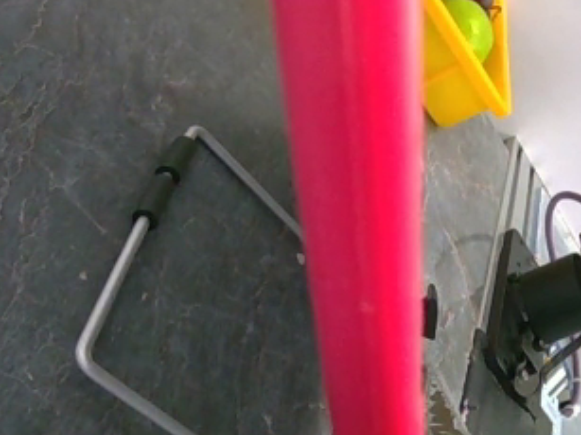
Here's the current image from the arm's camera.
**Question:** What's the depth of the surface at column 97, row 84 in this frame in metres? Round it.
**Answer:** 0.32

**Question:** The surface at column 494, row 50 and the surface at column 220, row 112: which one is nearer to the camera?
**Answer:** surface at column 220, row 112

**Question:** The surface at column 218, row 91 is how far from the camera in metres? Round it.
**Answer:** 0.39

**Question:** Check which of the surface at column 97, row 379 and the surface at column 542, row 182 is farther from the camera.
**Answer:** surface at column 542, row 182

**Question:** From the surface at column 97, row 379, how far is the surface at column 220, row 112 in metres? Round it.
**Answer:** 0.17

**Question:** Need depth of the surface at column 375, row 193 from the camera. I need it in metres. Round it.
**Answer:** 0.04

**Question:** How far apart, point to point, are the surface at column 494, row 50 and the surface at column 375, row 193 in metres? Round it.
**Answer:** 0.69

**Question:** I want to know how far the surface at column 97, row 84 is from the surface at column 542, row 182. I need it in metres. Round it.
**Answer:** 0.67

